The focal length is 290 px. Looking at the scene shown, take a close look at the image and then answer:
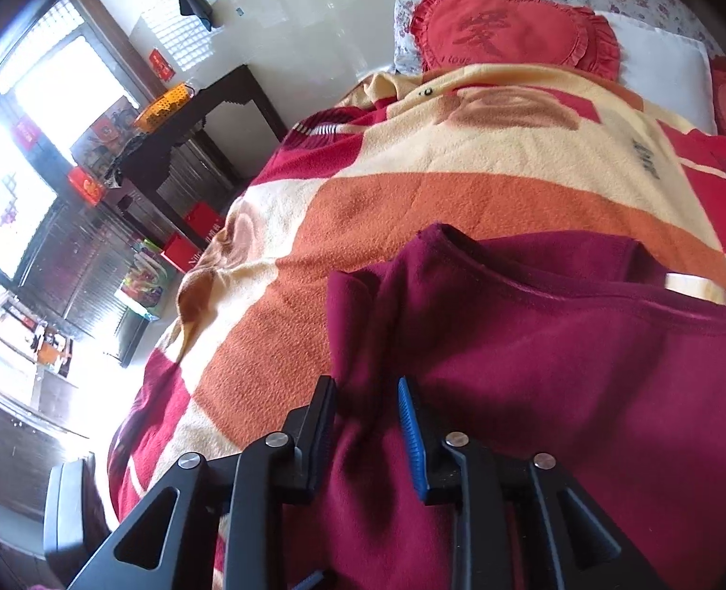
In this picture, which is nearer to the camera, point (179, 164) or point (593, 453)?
point (593, 453)

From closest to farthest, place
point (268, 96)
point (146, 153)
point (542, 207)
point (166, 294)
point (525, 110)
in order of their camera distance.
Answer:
point (542, 207)
point (525, 110)
point (146, 153)
point (268, 96)
point (166, 294)

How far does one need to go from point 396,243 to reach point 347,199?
0.071 metres

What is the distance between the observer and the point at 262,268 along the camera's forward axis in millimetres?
250

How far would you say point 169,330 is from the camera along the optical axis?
0.289 metres

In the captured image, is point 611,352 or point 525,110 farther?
point 525,110

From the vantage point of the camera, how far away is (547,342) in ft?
0.322

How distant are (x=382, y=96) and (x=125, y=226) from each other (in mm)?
1924

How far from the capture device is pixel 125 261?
1.421 metres

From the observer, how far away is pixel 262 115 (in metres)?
1.352

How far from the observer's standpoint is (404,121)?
0.255m

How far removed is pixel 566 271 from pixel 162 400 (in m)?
0.348

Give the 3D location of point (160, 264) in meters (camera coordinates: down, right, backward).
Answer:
(-0.212, -1.315, -1.564)

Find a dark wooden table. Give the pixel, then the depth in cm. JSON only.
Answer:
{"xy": [185, 128], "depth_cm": 98.3}

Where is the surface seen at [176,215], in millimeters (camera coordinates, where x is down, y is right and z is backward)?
(-352, -810, -1050)

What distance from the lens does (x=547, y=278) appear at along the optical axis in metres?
0.107

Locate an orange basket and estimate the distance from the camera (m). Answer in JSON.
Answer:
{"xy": [163, 104], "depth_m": 0.890}

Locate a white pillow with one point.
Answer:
(662, 71)

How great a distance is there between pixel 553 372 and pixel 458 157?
6.30 inches

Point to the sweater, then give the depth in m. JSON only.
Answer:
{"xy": [533, 351], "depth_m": 0.100}

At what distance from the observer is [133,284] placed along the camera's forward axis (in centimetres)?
141.0
